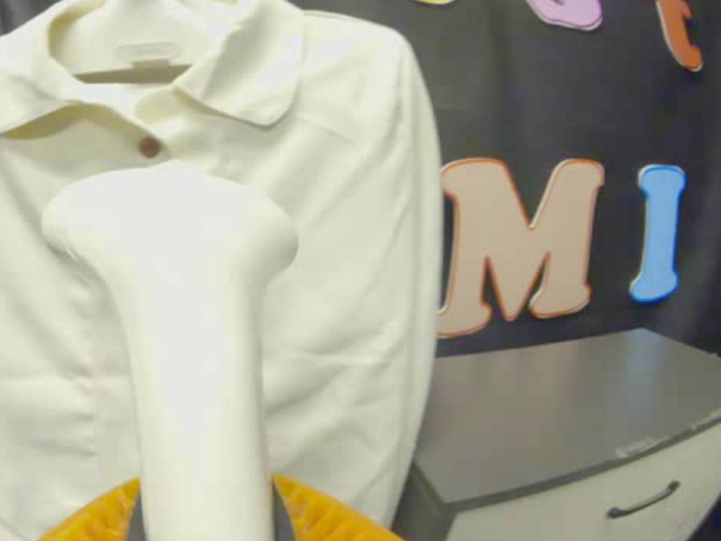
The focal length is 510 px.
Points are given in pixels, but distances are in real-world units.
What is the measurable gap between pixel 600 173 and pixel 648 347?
35.5 cm

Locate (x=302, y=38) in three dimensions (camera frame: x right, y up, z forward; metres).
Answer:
(-0.033, 0.195, 0.338)

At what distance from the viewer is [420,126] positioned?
0.379 m

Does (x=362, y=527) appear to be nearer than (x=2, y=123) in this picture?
Yes

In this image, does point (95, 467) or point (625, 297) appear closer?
point (95, 467)

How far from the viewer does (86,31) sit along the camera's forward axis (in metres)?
0.302

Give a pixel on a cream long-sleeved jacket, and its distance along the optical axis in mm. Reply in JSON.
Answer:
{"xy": [17, 311], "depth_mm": 292}

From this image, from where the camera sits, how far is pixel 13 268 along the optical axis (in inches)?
11.40

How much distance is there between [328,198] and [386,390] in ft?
0.517

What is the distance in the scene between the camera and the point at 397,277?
0.355 metres

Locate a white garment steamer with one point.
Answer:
[191, 373]

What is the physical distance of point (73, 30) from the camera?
0.299 metres

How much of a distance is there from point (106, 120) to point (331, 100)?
6.09 inches

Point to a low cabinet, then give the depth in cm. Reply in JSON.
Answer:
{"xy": [578, 436], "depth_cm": 44.0}

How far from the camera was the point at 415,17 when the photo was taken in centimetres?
70.2

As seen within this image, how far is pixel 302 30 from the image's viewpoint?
1.118ft

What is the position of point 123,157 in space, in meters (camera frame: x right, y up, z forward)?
(-0.152, 0.087, 0.301)

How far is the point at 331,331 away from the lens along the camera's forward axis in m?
0.340

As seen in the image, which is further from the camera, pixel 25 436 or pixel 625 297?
pixel 625 297

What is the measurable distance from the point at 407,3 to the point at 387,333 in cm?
62.7

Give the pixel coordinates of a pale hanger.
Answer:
(134, 36)
